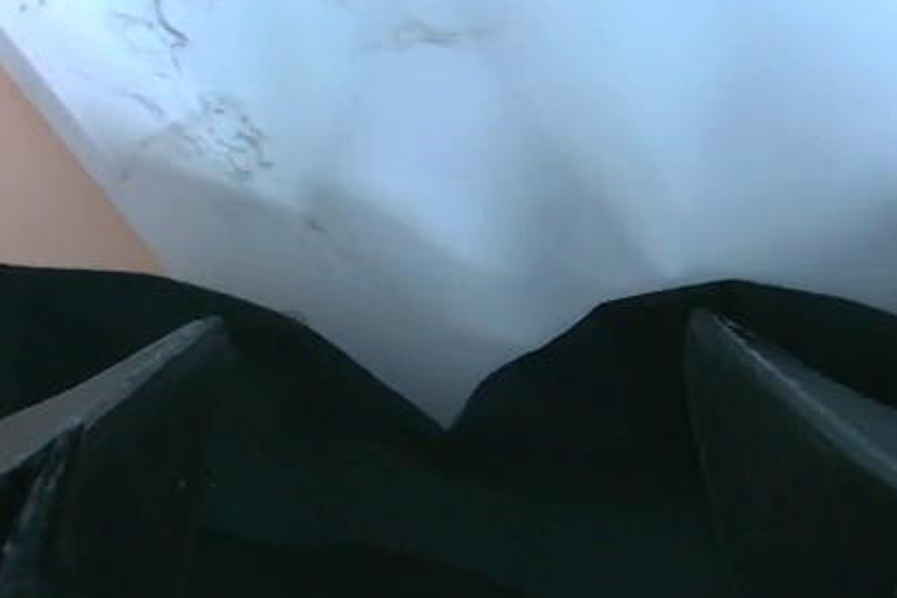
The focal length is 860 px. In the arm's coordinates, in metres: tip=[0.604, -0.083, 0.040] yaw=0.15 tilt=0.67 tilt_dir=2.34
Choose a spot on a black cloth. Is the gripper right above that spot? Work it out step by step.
Black cloth: at (503, 579)
Where the gripper would land: (497, 291)
Gap right in the picture ≈ 0.010 m
Gap up in the picture ≈ -0.049 m
Picture right, in the arm's axes = (cos(yaw), sin(yaw)) = (cos(0.15), sin(0.15)) = (0.989, 0.149)
Picture up, in the arm's axes = (-sin(yaw), cos(yaw)) = (-0.149, 0.989)
Move = gap right * picture right + gap up * picture up = 0.010 * (0.989, 0.149) + (-0.049) * (-0.149, 0.989) = (0.017, -0.047) m
Target = tip + move = (0.604, -0.083) + (0.017, -0.047) = (0.621, -0.130) m
Distance to move = sqrt(0.017^2 + (-0.047)^2) = 0.050 m
Lined up (within 0.02 m)? 0.050 >= 0.02, so no
